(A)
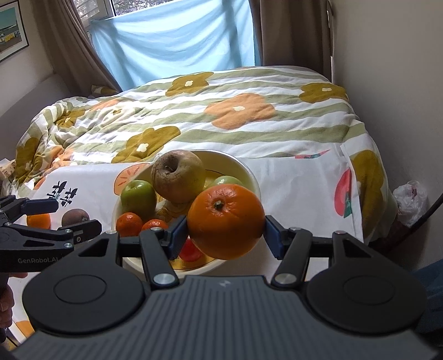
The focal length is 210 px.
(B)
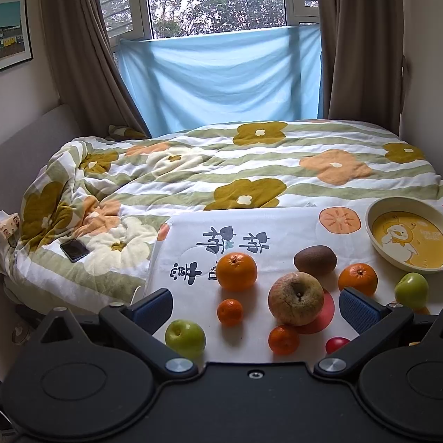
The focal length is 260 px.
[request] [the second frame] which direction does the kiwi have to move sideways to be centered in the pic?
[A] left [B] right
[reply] A
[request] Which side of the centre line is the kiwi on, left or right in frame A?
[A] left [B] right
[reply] A
